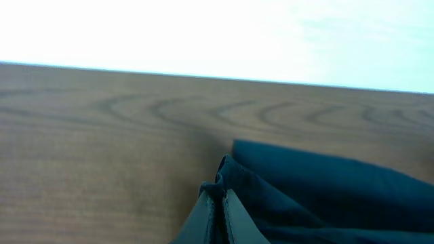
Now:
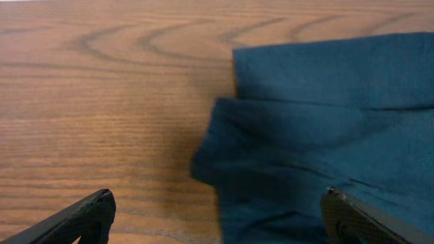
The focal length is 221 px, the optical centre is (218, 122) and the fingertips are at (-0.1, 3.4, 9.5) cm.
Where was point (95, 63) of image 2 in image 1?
[114, 121]
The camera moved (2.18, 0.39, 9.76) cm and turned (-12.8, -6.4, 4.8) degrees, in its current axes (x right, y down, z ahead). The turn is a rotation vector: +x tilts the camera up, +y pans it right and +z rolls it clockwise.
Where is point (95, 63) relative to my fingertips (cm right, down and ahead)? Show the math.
Match in image 1: (114, 121)
Lens distortion: small
Corrected for the turn = (114, 121) rotated by (12.8, 6.4, -4.8) degrees = (139, 80)
Shift in x = 139 − 95 = 44 px
Pixels from centre = 139 − 218 = -79 px
Depth = (focal length × move right − pixels from centre × move ahead) ÷ shift = (221 × 2.18 − (-79) × 9.76) ÷ 44 = (481.78 − (-771.04)) ÷ 44 = 1252.82 ÷ 44 = 28.5 cm
Right of the camera ≈ -16.1 cm
Down from the camera ≈ -7.7 cm
Offset = (right, down, depth) − fingertips = (-16.1, -7.7, 28.5) − (-0.1, 3.4, 9.5) = (-16.0, -11.1, 19.0) cm
Between the fingers? no
